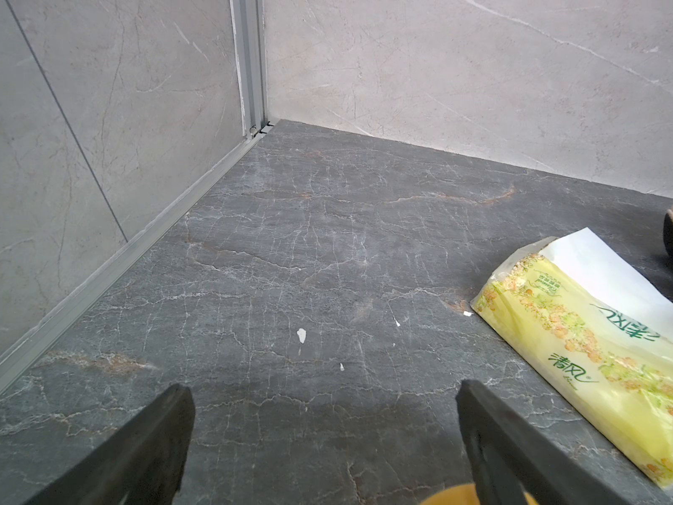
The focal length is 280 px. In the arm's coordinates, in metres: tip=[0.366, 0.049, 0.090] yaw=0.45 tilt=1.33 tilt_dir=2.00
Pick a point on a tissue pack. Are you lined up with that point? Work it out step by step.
Tissue pack: at (599, 349)
Spot straight below the gripper: (313, 468)
Error right in the image ≈ 0.158 m
Error up in the image ≈ 0.044 m
Image right, in the arm's axes = (cos(yaw), sin(yaw)) = (cos(0.45), sin(0.45)) = (0.900, 0.435)
Image up, in the arm's axes = (-sin(yaw), cos(yaw)) = (-0.435, 0.900)
Move = error right · image right + error up · image up = 0.158 · (0.900, 0.435) + 0.044 · (-0.435, 0.900) = (0.123, 0.108) m
Goal = tip + move = (0.366, 0.049) + (0.123, 0.108) = (0.489, 0.157) m
Distance to move = √(0.123² + 0.108²) = 0.164 m
Lined up (within 0.02 m)? 0.164 ≥ 0.02, so no
